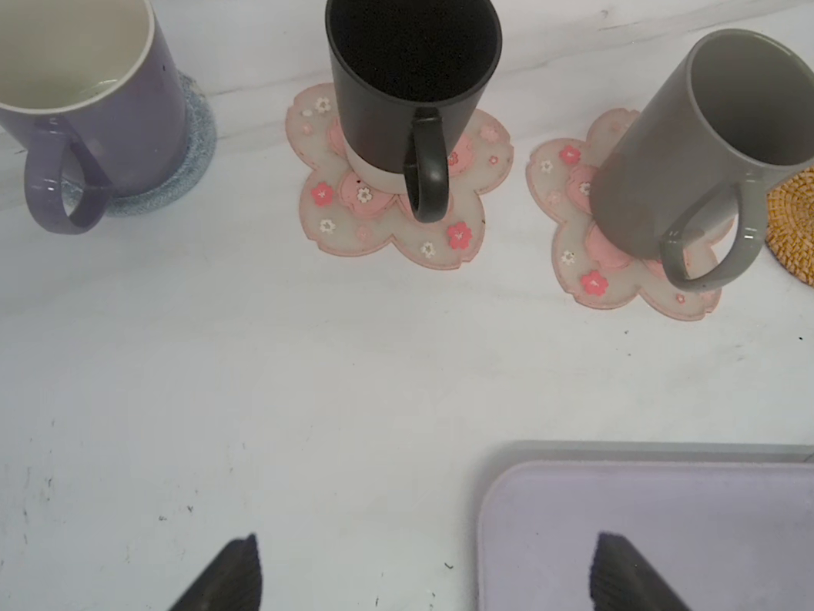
Operator: Direction check: does moving the lavender mug located at x=33, y=41 to the grey-blue knitted coaster located at x=187, y=176 mean going left or right in the image? Format: JSON
Robot: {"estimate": "right"}
Operator: Picture-wise, does getting the lavender mug located at x=33, y=41 to the pink flower coaster located at x=356, y=217 require moving it down or up? Format: JSON
Robot: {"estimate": "down"}
Operator: Up or down in the image: which way must the grey mug located at x=701, y=176 move to reach the lavender mug located at x=33, y=41? Format: JSON
Robot: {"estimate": "up"}
Operator: Is the grey mug located at x=701, y=176 less than 0.2 m wide? Format: JSON
Robot: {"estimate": true}
